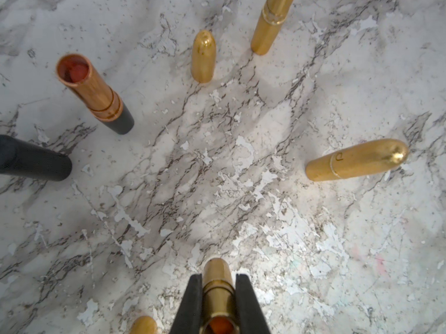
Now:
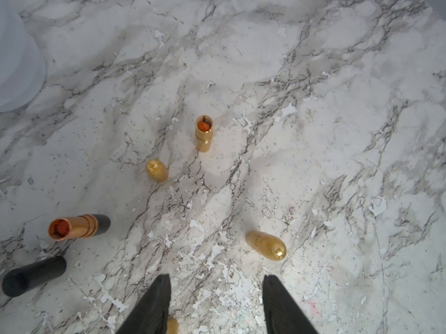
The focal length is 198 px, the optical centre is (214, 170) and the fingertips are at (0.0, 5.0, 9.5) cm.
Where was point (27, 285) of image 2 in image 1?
[17, 163]
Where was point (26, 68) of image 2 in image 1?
out of view
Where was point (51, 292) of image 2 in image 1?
[49, 198]
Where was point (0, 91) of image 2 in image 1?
out of view
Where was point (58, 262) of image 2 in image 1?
[62, 158]
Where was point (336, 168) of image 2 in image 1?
[420, 103]
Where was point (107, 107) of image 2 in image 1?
out of view
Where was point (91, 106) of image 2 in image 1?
out of view
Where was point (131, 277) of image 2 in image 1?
[156, 195]
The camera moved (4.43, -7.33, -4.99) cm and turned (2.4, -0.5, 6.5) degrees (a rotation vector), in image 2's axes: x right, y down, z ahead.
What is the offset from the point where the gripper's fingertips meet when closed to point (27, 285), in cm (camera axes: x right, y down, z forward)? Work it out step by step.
Same point in image 1: (17, 163)
Lens distortion: small, but non-square pixels can throw off triangulation
Estimated depth ≈ 15.6 cm
Right of the camera ≈ -14.8 cm
Down from the camera ≈ 8.5 cm
Offset = (right, down, depth) - fingertips = (-14.8, 8.5, 15.6) - (0.0, 5.0, 9.5) = (-14.8, 3.5, 6.1) cm
Between the fingers? no
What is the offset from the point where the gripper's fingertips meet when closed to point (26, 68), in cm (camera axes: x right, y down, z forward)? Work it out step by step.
Same point in image 1: out of view, so can't triangulate
Estimated depth ≈ 19.8 cm
Right of the camera ≈ -18.8 cm
Down from the camera ≈ -9.6 cm
Offset = (right, down, depth) - fingertips = (-18.8, -9.6, 19.8) - (0.0, 5.0, 9.5) = (-18.8, -14.6, 10.3) cm
Between the fingers? no
